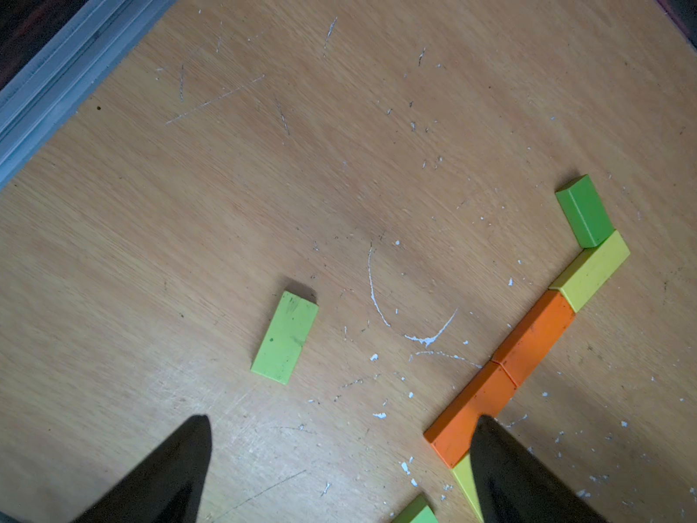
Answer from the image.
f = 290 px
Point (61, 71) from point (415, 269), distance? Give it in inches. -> 12.2 in.
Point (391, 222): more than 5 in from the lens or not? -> Yes.
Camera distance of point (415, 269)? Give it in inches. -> 10.4 in.
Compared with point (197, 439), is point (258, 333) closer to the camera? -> No.
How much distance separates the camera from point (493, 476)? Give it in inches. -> 3.2 in.
